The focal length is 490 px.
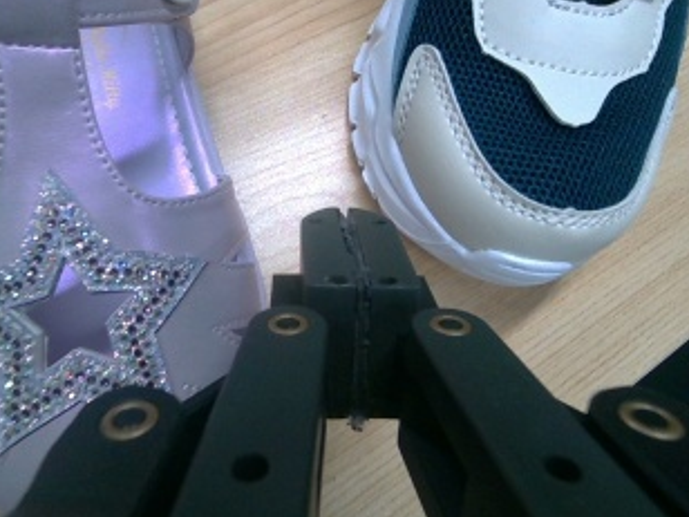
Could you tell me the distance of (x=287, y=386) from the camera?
0.204ft

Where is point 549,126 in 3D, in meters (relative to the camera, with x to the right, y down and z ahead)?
(0.050, -0.032, 0.122)

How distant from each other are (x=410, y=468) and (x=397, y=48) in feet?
0.37

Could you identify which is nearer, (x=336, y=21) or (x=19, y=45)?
(x=19, y=45)

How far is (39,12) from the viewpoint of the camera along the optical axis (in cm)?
8.7

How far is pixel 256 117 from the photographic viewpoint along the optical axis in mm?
159

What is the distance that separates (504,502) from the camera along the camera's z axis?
5.1 centimetres

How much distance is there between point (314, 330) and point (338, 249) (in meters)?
0.02

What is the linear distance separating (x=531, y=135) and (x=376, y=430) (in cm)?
9.0

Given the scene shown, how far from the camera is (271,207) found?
0.499 feet

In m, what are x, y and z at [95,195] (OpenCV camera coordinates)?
(-0.053, -0.013, 0.099)

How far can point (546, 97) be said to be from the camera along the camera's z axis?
12.1 cm

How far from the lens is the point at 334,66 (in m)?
0.17

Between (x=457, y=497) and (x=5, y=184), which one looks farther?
(x=5, y=184)

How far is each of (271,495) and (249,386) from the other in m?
0.02

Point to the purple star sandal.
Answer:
(77, 292)

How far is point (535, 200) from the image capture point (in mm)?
115

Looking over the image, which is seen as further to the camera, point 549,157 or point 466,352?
point 549,157
